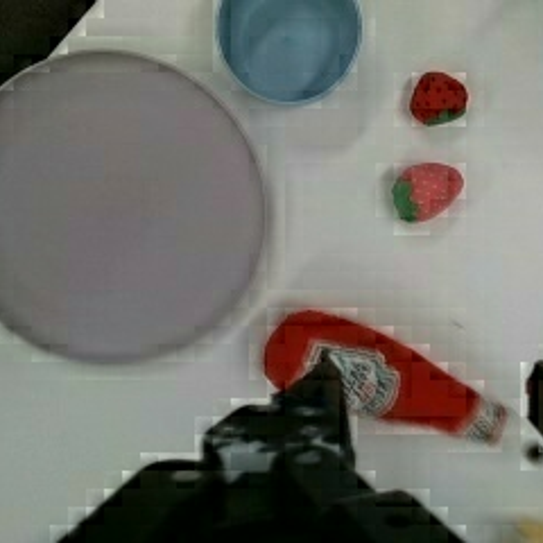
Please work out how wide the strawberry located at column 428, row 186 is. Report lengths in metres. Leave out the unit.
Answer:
0.056
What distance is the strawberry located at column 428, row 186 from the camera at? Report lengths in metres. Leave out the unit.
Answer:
0.565
